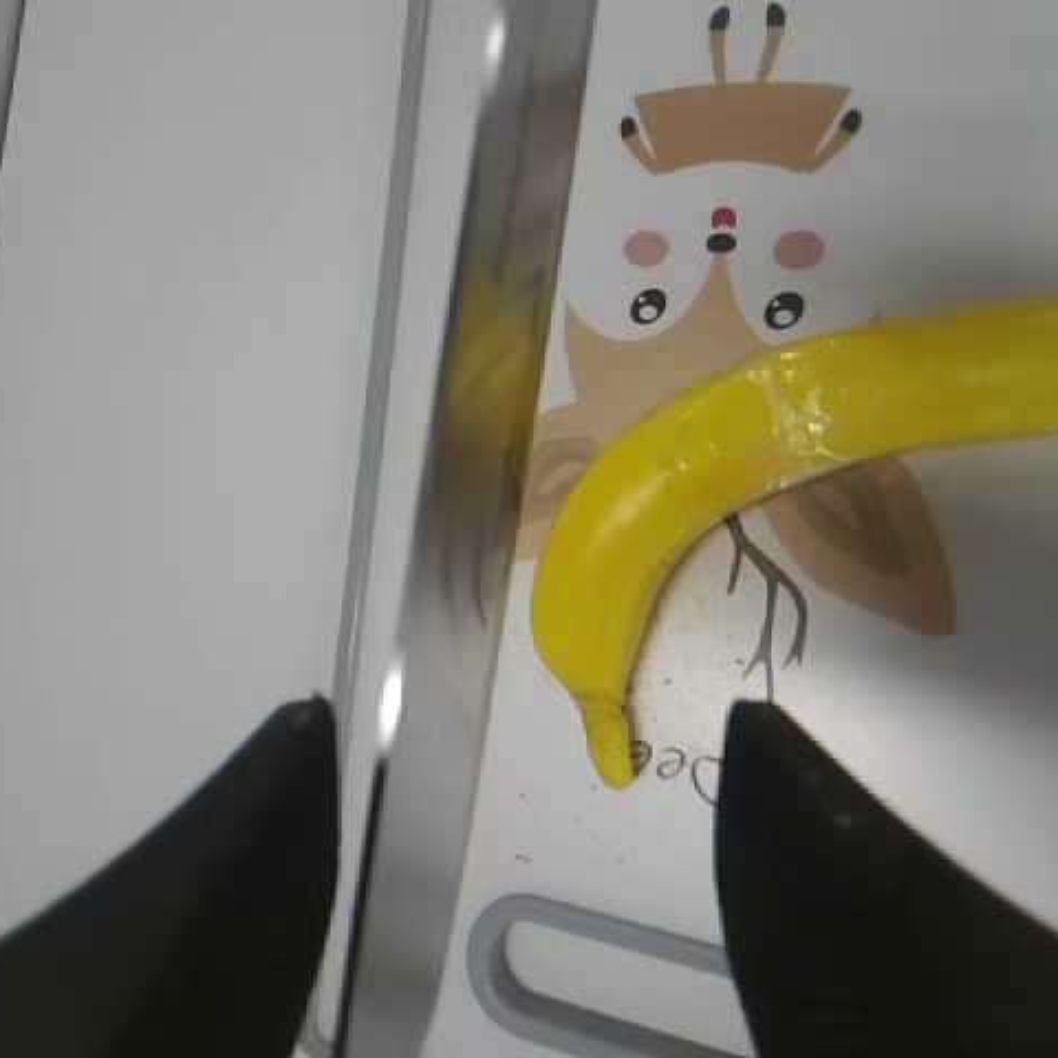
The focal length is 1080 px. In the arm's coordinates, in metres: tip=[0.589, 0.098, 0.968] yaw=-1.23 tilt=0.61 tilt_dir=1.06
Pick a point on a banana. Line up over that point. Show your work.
Banana: at (829, 439)
Where the gripper would land: (809, 679)
Error right in the picture ≈ 0.011 m
Error up in the picture ≈ 0.061 m
Picture right, in the arm's axes = (cos(yaw), sin(yaw)) = (cos(-1.23), sin(-1.23)) = (0.334, -0.942)
Picture up, in the arm's axes = (-sin(yaw), cos(yaw)) = (0.942, 0.334)
Move = error right × picture right + error up × picture up = 0.011 × (0.334, -0.942) + 0.061 × (0.942, 0.334) = (0.061, 0.010) m
Target = tip + move = (0.589, 0.098) + (0.061, 0.010) = (0.650, 0.108) m
Length of the move = √(0.061² + 0.010²) = 0.062 m
Lined up before the move (within 0.02 m)? 0.062 ≥ 0.02, so no
